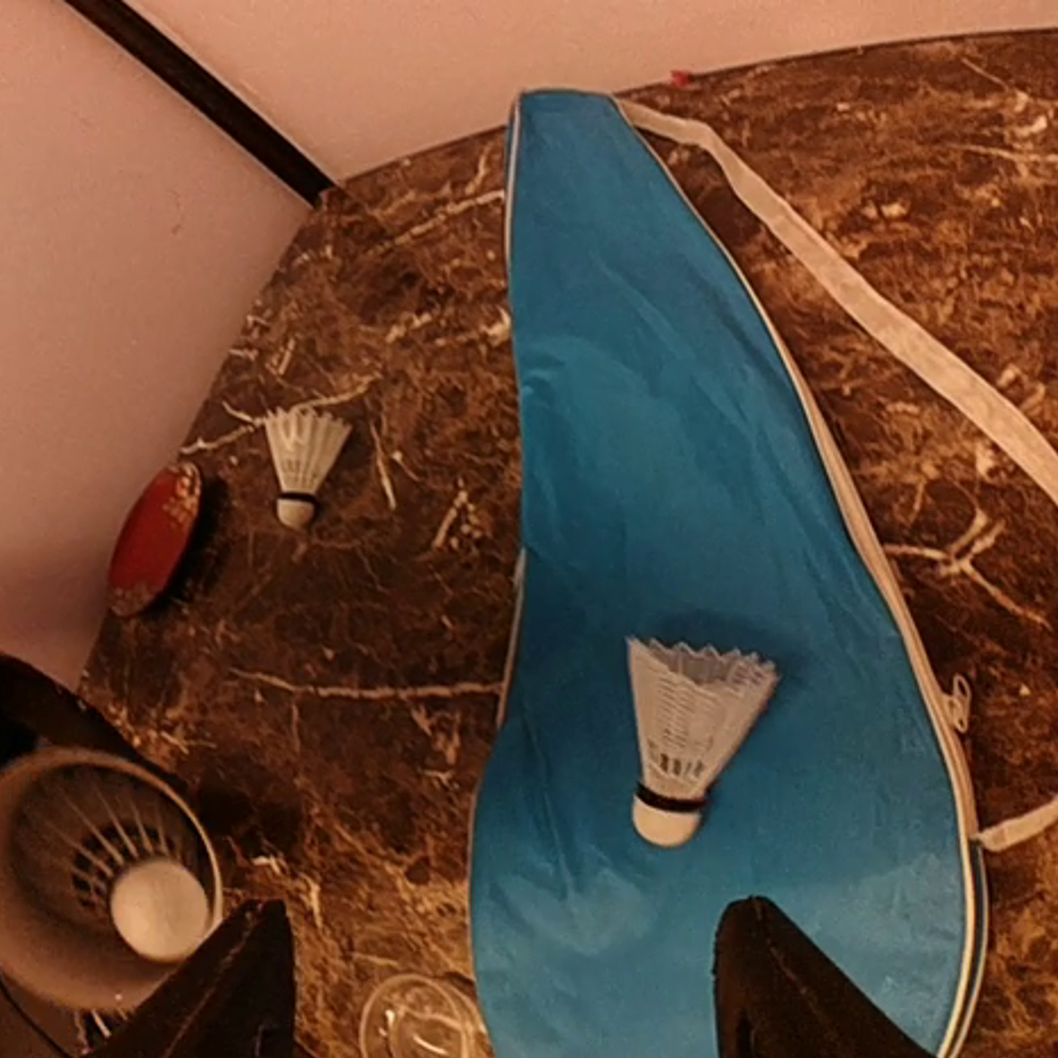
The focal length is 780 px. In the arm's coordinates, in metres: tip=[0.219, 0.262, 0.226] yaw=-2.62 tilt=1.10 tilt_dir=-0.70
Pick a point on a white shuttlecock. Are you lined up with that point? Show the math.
White shuttlecock: at (695, 698)
Spot straight below the gripper: (832, 934)
Offset right in the picture ≈ -0.035 m
Offset up in the picture ≈ 0.095 m
Picture right, in the arm's axes = (cos(yaw), sin(yaw)) = (cos(-2.62), sin(-2.62)) = (-0.867, -0.498)
Picture up, in the arm's axes = (-sin(yaw), cos(yaw)) = (0.498, -0.867)
Move = offset right × picture right + offset up × picture up = -0.035 × (-0.867, -0.498) + 0.095 × (0.498, -0.867) = (0.078, -0.065) m
Target = tip + move = (0.219, 0.262) + (0.078, -0.065) = (0.297, 0.197) m
Length of the move = √(0.078² + (-0.065)²) = 0.102 m
Lined up (within 0.02 m)? 0.102 ≥ 0.02, so no
